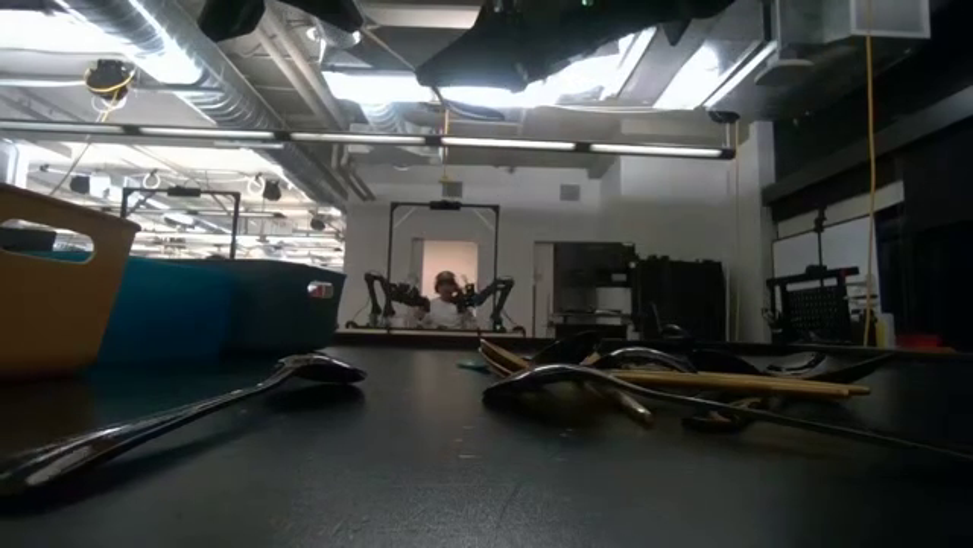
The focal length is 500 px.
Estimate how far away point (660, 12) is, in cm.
38.5
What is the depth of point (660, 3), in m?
0.378
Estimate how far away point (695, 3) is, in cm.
37.9
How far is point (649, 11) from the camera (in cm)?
38.1
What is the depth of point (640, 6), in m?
0.376
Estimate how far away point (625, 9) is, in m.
0.374
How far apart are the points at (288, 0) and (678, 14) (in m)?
0.296
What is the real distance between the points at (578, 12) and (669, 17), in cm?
8.0
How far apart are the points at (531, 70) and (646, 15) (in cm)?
10.9
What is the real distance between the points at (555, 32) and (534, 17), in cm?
1.6
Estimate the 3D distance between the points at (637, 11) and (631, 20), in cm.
0.7
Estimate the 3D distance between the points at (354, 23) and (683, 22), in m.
0.252
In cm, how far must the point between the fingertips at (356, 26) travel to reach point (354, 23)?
0.7
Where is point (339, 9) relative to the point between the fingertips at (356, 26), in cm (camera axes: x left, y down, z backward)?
0.9, -0.6, 1.4
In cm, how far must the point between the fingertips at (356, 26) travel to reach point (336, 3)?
2.2
